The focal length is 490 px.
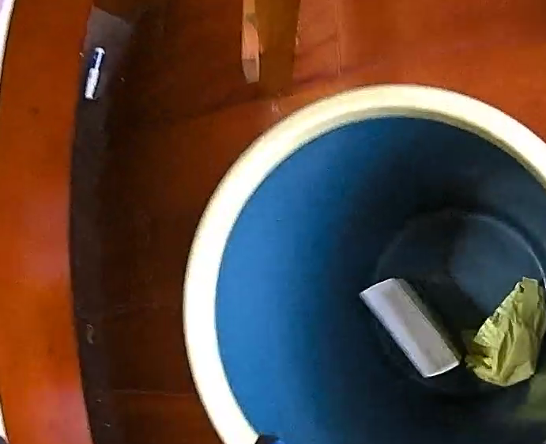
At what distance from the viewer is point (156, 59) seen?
71.7 centimetres

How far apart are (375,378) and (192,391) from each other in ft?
0.979

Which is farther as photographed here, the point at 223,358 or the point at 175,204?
the point at 175,204

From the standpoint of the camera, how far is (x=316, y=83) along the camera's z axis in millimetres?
557

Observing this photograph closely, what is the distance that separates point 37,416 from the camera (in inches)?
17.36

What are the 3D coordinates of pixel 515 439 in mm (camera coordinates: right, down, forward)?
(141, 129, 240)

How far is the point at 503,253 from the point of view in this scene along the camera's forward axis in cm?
40.1

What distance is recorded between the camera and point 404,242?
436 mm

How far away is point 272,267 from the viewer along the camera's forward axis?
1.113 ft

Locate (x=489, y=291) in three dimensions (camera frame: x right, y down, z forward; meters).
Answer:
(0.198, 0.062, 0.410)

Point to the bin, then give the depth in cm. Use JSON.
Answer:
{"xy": [201, 278], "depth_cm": 29.6}

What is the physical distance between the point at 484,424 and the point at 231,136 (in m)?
0.451

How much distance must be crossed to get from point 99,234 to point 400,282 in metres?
0.507

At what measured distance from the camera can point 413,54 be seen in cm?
50.1

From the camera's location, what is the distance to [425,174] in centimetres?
33.4

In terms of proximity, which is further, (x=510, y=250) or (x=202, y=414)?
(x=202, y=414)

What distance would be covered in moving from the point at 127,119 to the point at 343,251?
0.480 metres

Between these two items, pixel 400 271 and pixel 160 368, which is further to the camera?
pixel 160 368

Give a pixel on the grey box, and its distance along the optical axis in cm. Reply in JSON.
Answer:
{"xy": [408, 339], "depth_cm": 38.2}
